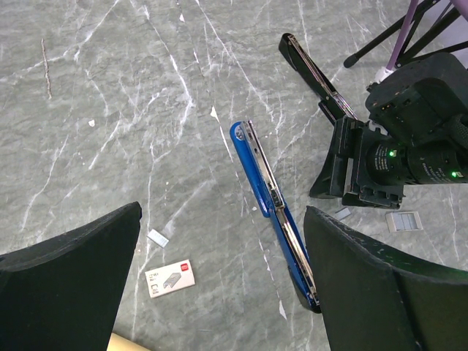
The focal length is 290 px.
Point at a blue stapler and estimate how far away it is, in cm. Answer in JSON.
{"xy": [272, 204], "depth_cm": 39.4}
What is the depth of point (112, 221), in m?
0.115
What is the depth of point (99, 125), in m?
0.399
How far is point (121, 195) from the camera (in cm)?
37.5
